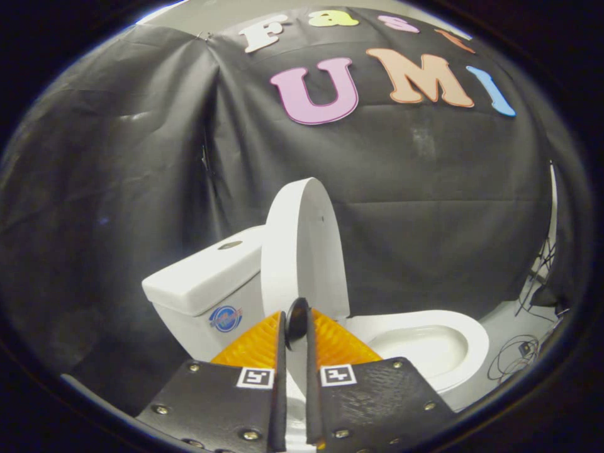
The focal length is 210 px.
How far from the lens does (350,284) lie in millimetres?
232

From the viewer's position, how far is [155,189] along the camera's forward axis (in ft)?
0.57

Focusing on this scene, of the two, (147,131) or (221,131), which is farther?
(221,131)

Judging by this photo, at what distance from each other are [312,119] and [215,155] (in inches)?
4.95

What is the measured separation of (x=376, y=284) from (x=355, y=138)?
0.19 meters

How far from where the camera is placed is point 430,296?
0.653 ft

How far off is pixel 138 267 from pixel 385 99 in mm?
333

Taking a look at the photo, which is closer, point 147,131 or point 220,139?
point 147,131

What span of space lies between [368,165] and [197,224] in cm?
19.9

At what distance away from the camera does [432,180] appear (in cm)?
17.5

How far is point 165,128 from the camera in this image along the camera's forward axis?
0.17 m

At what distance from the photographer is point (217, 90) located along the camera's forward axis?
0.709ft

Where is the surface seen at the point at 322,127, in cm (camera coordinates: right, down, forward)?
(2.3, -12.4, 20.0)

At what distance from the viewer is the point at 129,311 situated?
0.15 metres

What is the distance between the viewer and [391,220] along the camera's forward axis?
19.9 centimetres

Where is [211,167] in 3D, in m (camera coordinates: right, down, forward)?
(-0.111, -0.085, 0.229)

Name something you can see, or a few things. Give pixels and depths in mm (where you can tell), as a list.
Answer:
- toilet lid [300,248]
- flush button [229,245]
- bowl [424,343]
- round sticker [226,318]: 72 mm
- tank [206,280]: 69 mm
